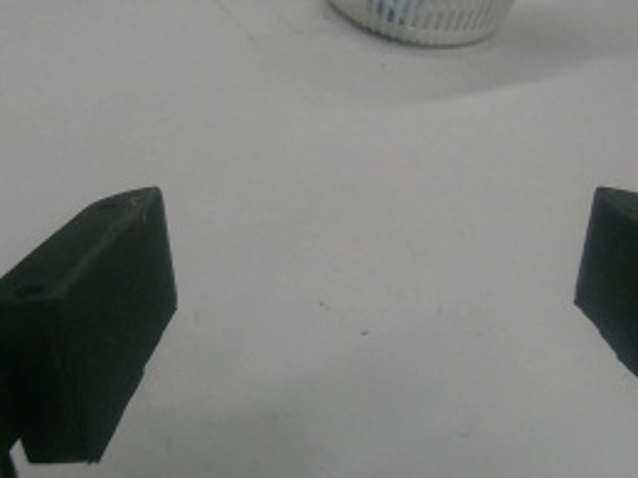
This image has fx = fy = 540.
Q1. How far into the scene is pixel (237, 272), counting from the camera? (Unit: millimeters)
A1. 189

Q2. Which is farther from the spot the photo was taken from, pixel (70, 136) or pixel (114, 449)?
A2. pixel (70, 136)

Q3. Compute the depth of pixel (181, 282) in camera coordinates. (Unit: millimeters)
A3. 183

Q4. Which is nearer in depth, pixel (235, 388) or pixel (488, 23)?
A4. pixel (235, 388)

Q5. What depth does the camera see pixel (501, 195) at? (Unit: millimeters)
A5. 244

